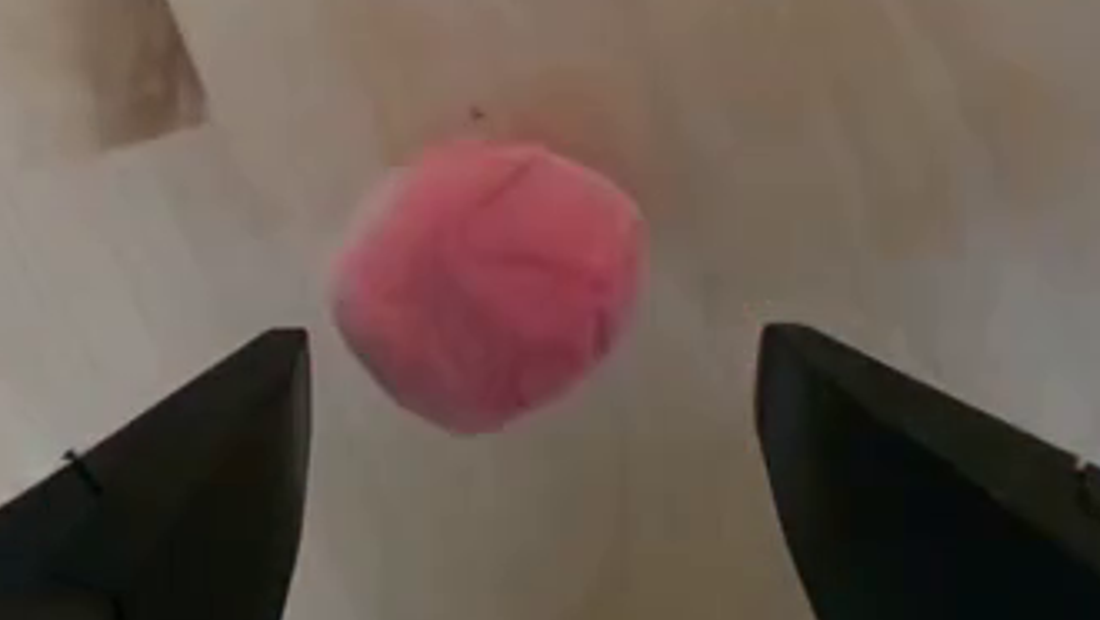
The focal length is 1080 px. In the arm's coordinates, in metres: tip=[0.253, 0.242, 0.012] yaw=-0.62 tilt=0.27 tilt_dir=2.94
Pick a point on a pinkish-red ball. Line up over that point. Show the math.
Pinkish-red ball: at (495, 258)
Going straight down, the gripper lands at: (532, 368)
Offset right in the image: about -0.005 m
Offset up in the image: about 0.014 m
Image right, in the arm's axes = (cos(yaw), sin(yaw)) = (cos(-0.62), sin(-0.62)) = (0.814, -0.581)
Image up, in the arm's axes = (-sin(yaw), cos(yaw)) = (0.581, 0.814)
Move = offset right * image right + offset up * image up = -0.005 * (0.814, -0.581) + 0.014 * (0.581, 0.814) = (0.004, 0.014) m
New position = tip + move = (0.253, 0.242) + (0.004, 0.014) = (0.257, 0.256) m
Distance to move = sqrt(0.004^2 + 0.014^2) = 0.015 m
Lined up to begin with (within 0.02 m)? 0.015 < 0.02, so yes
